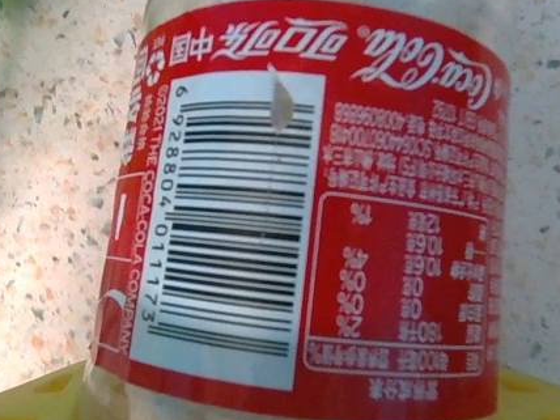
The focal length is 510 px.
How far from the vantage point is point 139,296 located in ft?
0.217

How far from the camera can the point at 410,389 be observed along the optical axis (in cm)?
6.2

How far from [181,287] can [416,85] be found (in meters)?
0.039

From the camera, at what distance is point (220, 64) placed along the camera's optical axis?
2.60 inches

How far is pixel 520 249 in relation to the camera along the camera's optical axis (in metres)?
0.113

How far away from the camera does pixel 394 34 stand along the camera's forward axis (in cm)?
6.5

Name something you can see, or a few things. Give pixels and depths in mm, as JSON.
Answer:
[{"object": "red label", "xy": [302, 210], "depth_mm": 61}]

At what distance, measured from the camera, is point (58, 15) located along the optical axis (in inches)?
5.20

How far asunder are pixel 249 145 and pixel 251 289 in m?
0.017

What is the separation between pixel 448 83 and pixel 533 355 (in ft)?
0.236

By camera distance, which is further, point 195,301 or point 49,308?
point 49,308

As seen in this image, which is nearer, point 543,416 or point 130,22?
point 543,416

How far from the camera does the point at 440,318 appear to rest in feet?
0.210

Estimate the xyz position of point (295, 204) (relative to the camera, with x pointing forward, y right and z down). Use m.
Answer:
(0.061, 0.002, -0.001)

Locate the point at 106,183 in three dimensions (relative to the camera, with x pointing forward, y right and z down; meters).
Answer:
(0.124, -0.042, -0.006)

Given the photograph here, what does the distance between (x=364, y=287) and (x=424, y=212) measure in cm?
1.2

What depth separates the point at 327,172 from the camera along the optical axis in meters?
0.062
